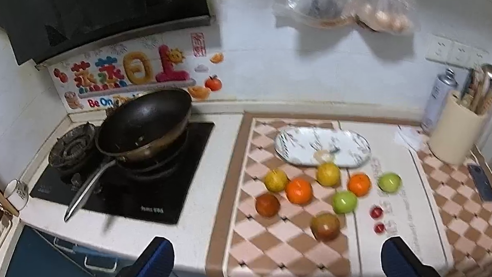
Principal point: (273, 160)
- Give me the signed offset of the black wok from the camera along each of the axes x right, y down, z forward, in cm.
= [-42.0, -11.5, 72.9]
